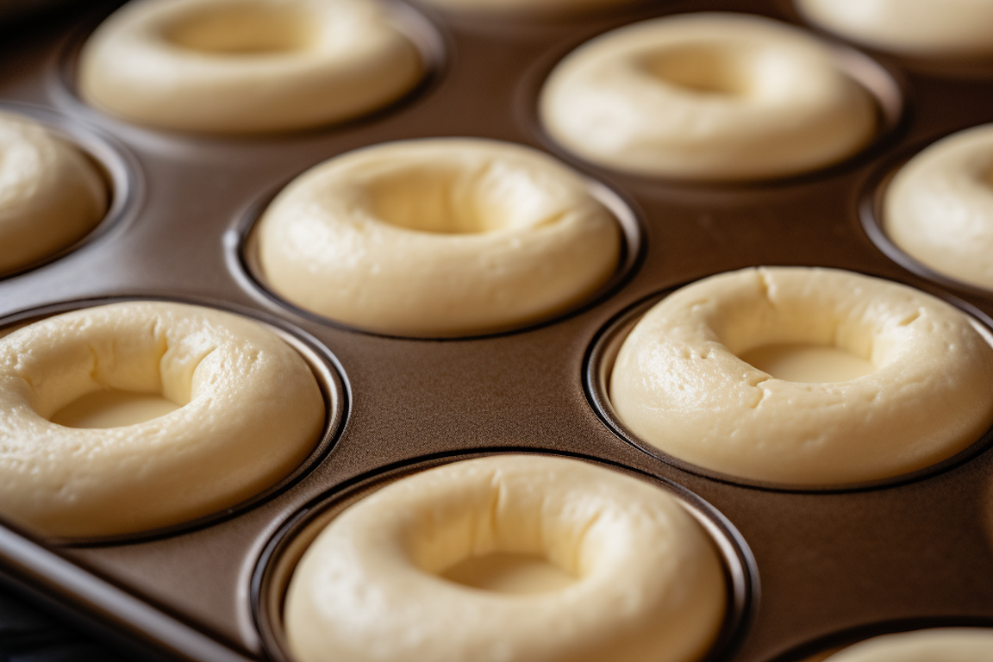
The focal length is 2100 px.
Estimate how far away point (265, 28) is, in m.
0.443
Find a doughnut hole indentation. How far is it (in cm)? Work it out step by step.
Pixel: (242, 28)
Opposite edges: (160, 29), (315, 27)
Size in the image = √((315 − 160)² + (29 − 27)²) = 155 px
Physical size ≈ 3.3 cm
Depth = focal length × physical size / size in the image = 2100 × 3.3 / 155 = 44.7 cm
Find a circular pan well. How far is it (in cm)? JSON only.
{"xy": [638, 309], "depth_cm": 36.2}
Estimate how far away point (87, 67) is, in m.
0.422
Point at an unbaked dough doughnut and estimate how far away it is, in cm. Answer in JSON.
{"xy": [807, 375], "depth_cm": 35.0}
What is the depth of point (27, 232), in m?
0.371
